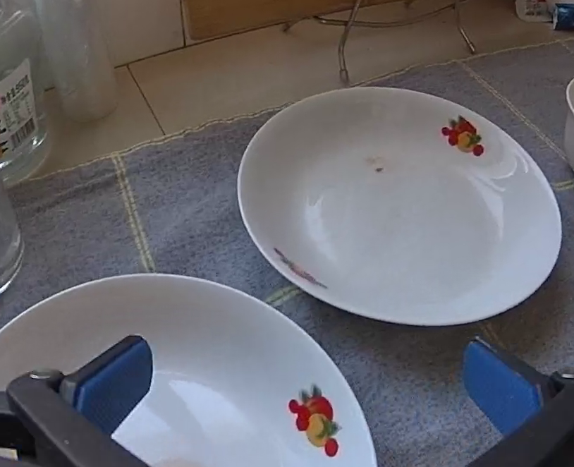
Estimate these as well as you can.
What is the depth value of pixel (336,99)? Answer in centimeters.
Roughly 32.8 centimeters.

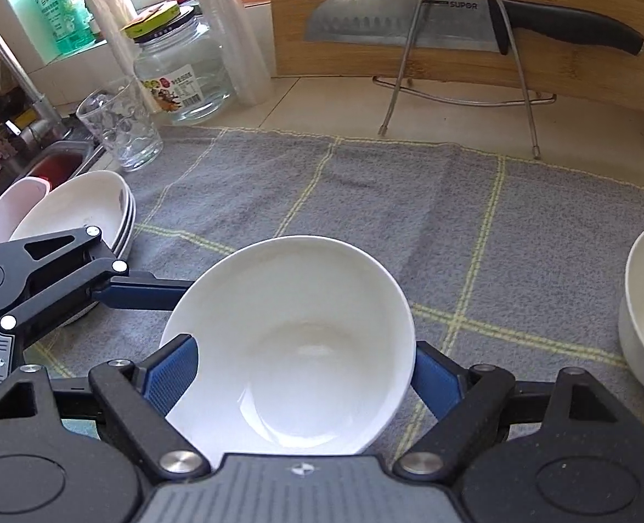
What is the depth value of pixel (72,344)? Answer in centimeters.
Roughly 29.5 centimeters.

